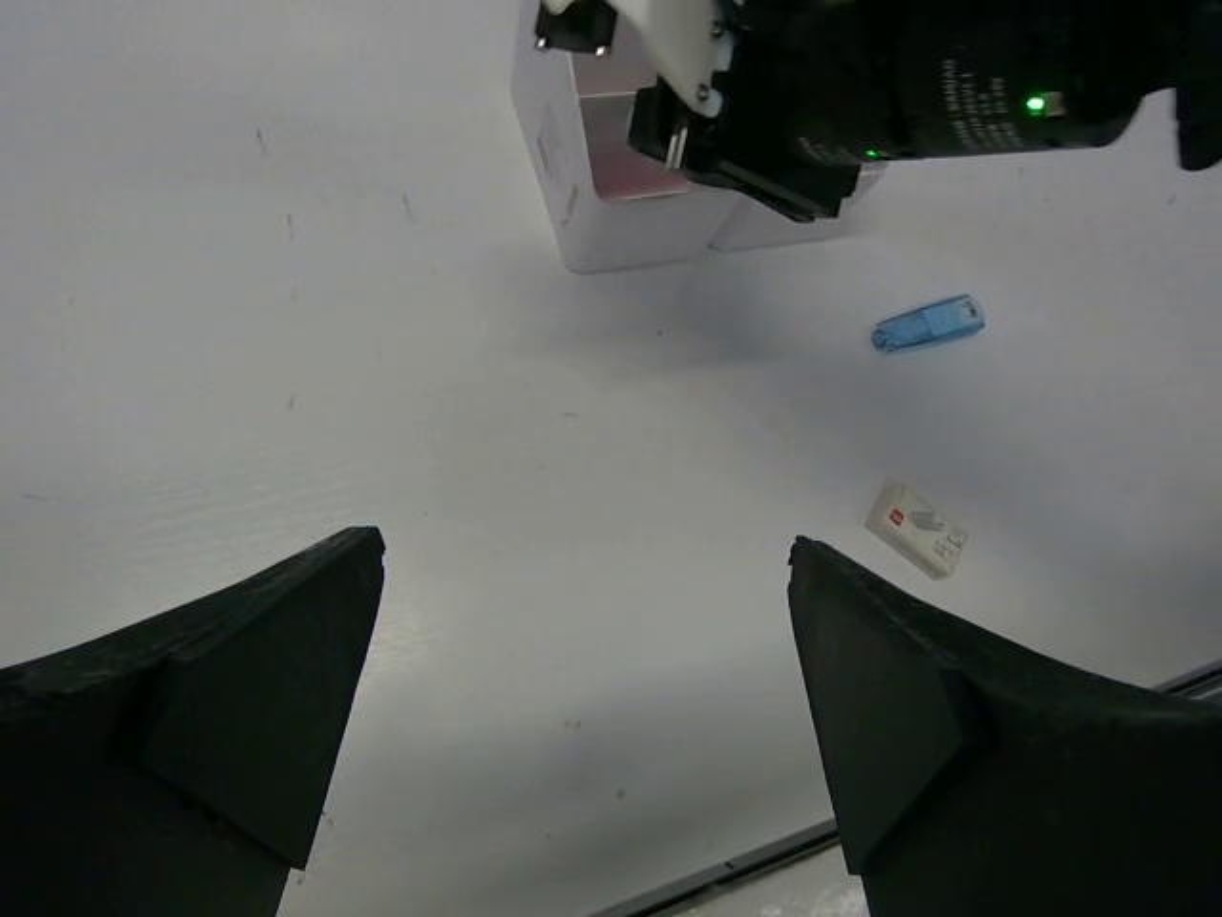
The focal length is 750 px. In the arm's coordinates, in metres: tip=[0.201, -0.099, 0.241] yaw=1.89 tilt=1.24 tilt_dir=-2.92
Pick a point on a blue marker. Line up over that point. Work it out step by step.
Blue marker: pixel (948, 319)
Where the gripper would land: (471, 654)
Error right in the picture ~ 0.289 m
Error up in the picture ~ 0.218 m
Picture right, in the arm's axes = (cos(yaw), sin(yaw)) = (cos(1.89), sin(1.89)) = (-0.314, 0.949)
Picture up, in the arm's axes = (-sin(yaw), cos(yaw)) = (-0.949, -0.314)
Move = error right * picture right + error up * picture up = 0.289 * (-0.314, 0.949) + 0.218 * (-0.949, -0.314) = (-0.298, 0.206) m
Goal = tip + move = (0.201, -0.099) + (-0.298, 0.206) = (-0.097, 0.107) m
Distance to move = sqrt((-0.298)**2 + 0.206**2) = 0.362 m
Already lined up (within 0.02 m)? 0.362 >= 0.02, so no
